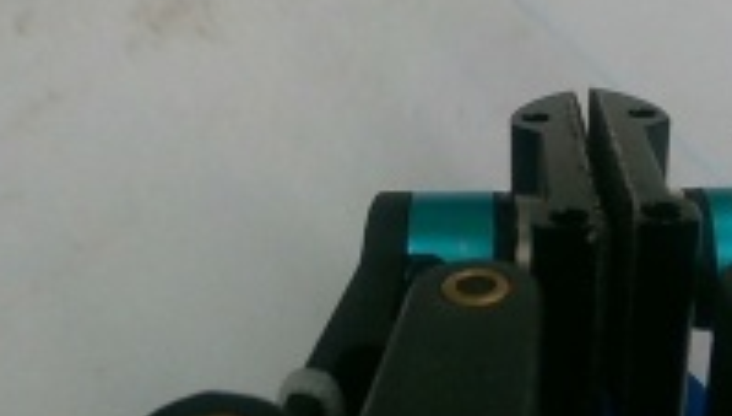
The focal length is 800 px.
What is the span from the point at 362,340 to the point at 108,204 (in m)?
0.09

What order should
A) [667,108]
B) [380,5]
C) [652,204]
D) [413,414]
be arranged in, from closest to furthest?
1. [413,414]
2. [652,204]
3. [667,108]
4. [380,5]

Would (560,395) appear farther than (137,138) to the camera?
No

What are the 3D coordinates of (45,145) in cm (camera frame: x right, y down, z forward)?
(-6.0, -1.2, 16.7)

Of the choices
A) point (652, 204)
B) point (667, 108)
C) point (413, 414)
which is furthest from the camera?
point (667, 108)

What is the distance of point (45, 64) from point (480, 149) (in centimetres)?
9.2

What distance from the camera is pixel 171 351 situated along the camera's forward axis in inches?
5.66

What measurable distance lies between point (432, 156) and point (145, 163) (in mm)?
55

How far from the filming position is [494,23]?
0.530ft

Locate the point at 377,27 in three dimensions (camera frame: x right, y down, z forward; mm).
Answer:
(3, -37, 166)

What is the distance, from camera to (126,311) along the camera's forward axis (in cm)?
14.8

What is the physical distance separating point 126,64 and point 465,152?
0.239 ft

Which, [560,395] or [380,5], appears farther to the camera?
[380,5]

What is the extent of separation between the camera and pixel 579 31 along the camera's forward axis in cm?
15.7

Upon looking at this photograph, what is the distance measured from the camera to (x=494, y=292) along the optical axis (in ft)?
0.24

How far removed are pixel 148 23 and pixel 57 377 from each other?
2.90 inches

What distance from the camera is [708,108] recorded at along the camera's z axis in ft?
0.48

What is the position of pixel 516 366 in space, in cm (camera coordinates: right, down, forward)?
(1.2, 1.3, 6.3)

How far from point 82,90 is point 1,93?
0.054 ft

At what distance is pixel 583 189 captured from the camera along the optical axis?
0.09 metres

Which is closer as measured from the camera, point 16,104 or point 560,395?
point 560,395

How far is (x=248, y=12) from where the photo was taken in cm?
17.3

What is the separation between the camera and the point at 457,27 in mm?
163
